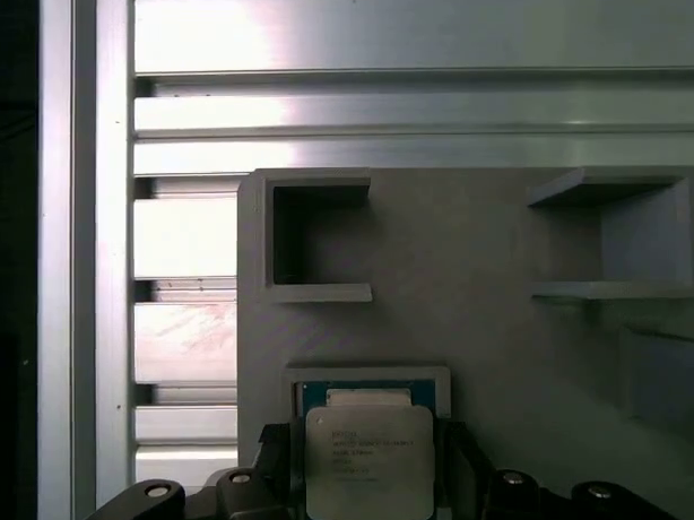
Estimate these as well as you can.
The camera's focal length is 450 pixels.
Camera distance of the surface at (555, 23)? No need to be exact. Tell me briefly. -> That's 7in.
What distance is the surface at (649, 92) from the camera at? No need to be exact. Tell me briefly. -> Maybe 7in.
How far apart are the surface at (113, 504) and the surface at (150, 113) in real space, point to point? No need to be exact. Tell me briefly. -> roughly 5in
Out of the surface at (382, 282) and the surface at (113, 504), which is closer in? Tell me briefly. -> Should be the surface at (113, 504).
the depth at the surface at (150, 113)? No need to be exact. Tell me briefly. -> Its depth is about 7in.
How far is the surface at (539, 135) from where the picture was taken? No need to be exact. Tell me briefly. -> Roughly 7in.
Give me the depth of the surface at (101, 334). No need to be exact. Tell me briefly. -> Maybe 7in.
